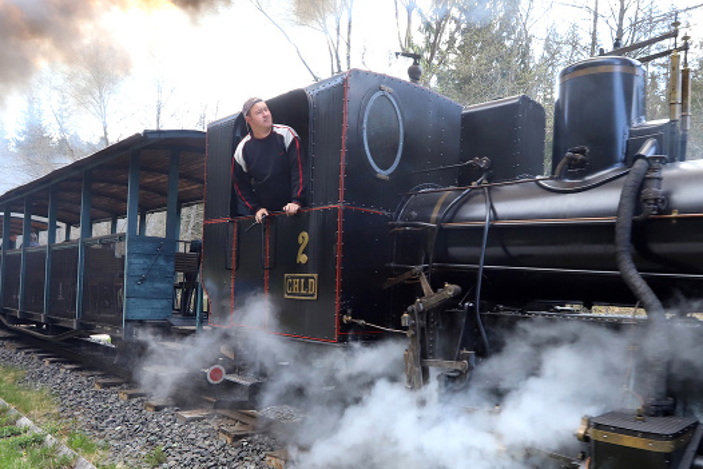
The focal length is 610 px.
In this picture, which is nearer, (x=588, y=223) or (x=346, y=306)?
(x=588, y=223)

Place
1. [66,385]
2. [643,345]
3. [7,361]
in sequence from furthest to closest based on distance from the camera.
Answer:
[7,361] → [66,385] → [643,345]

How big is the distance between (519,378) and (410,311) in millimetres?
862

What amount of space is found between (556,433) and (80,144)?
32.5 m

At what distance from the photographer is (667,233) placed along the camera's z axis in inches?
128

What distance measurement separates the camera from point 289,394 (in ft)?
19.0

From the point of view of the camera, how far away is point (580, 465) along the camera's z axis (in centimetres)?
299

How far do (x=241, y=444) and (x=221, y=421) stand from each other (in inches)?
31.1

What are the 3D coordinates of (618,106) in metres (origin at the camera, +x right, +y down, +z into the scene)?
(1.70, -0.81, 3.88)

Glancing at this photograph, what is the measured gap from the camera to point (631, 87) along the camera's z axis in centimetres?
399

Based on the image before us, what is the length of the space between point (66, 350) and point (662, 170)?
10.9 meters

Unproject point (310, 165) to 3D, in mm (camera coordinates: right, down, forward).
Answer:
(-338, -582, 5325)

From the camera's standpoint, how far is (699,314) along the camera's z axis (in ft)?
11.6

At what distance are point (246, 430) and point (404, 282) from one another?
2.30m

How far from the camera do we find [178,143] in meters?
8.33

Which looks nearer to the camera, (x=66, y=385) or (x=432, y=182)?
(x=432, y=182)

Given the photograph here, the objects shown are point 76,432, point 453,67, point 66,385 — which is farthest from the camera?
point 453,67

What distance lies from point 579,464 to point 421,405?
4.52ft

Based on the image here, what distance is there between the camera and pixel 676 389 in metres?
3.01

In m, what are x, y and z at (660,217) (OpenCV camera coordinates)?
(1.70, -0.09, 3.27)

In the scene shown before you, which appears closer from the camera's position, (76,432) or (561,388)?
(561,388)

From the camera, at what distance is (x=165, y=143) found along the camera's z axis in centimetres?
835

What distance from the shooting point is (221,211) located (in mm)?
6501
